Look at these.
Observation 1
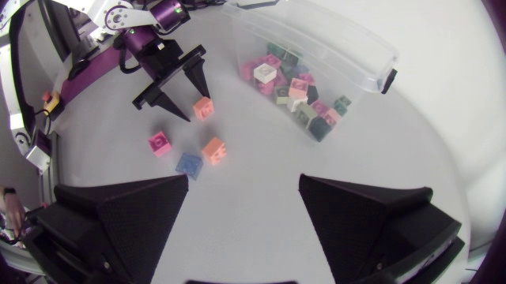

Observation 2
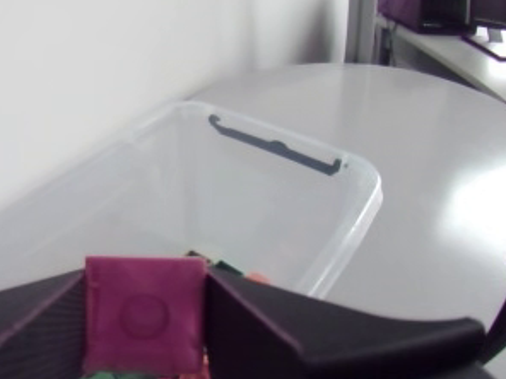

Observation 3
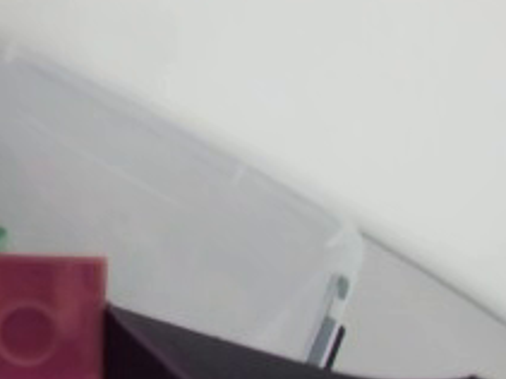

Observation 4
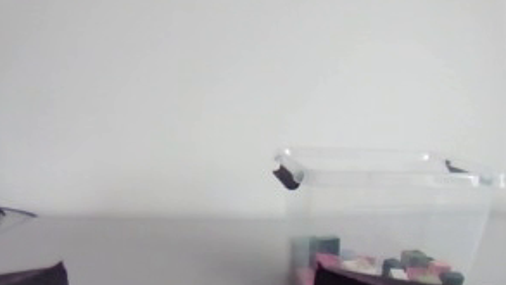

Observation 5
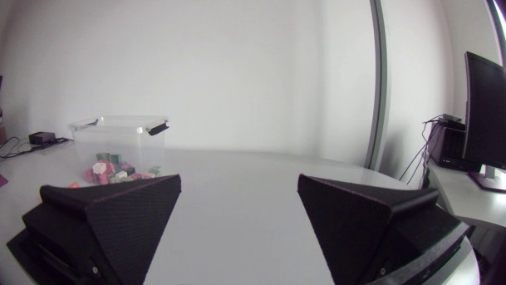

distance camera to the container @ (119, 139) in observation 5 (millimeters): 350
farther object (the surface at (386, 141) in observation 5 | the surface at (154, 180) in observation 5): surface at (386, 141) in observation 5
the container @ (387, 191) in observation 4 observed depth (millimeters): 390
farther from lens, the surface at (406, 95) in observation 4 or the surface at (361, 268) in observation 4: surface at (406, 95) in observation 4
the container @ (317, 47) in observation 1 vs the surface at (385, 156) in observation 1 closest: container @ (317, 47) in observation 1
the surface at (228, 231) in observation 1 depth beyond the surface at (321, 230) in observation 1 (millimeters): 155
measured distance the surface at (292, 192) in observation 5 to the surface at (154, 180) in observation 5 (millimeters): 448
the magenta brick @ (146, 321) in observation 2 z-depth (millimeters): 92
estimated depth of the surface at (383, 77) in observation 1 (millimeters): 150
